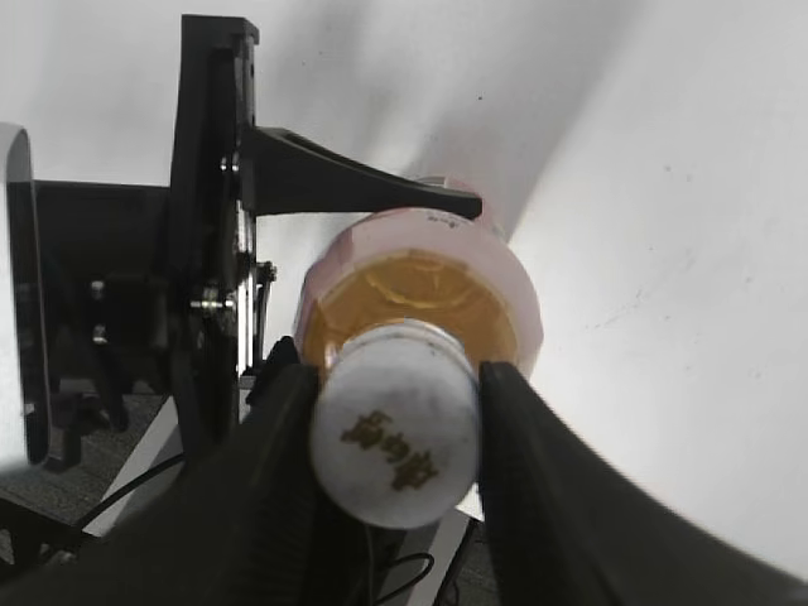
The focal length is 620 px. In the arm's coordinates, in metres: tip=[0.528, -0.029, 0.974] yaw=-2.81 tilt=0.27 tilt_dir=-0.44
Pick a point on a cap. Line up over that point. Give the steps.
Cap: at (394, 439)
Spot straight below the gripper: (401, 409)
Offset right in the picture ~ 0.003 m
Offset up in the picture ~ 0.004 m
Picture right, in the arm's axes = (cos(yaw), sin(yaw)) = (cos(-2.81), sin(-2.81)) = (-0.946, -0.326)
Picture up, in the arm's axes = (-sin(yaw), cos(yaw)) = (0.326, -0.946)
Move = offset right * picture right + offset up * picture up = 0.003 * (-0.946, -0.326) + 0.004 * (0.326, -0.946) = (-0.002, -0.005) m
New position = tip + move = (0.528, -0.029) + (-0.002, -0.005) = (0.526, -0.034) m
Length of the move = sqrt((-0.002)**2 + (-0.005)**2) = 0.005 m
Already lined up (within 0.02 m)? 0.005 < 0.02, so yes
